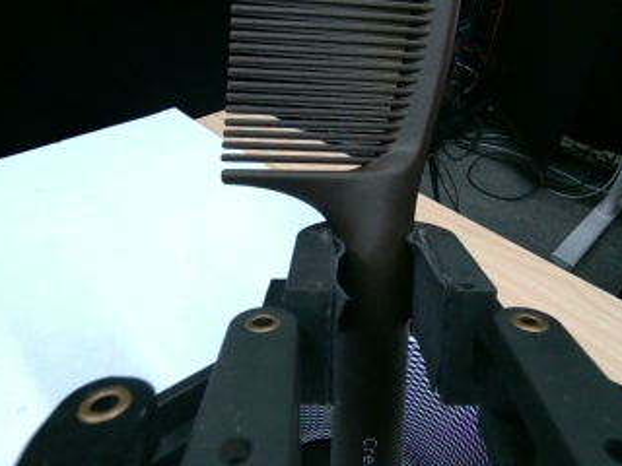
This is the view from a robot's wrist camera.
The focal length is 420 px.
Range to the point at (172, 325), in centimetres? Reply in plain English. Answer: The point at (172, 325) is at a depth of 25.2 centimetres.
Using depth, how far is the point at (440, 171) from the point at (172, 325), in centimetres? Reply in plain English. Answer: Between the point at (440, 171) and the point at (172, 325), the distance is 146.9 centimetres.
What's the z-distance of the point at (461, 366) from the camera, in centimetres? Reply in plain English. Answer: Looking through the camera, the point at (461, 366) is about 7.3 centimetres away.
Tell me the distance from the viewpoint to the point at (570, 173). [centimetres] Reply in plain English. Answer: The point at (570, 173) lies at roughly 157.6 centimetres from the camera.
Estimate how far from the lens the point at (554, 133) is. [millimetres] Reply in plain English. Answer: The distance between the lens and the point at (554, 133) is 1343 millimetres.
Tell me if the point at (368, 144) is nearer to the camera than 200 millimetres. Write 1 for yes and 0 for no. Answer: 1
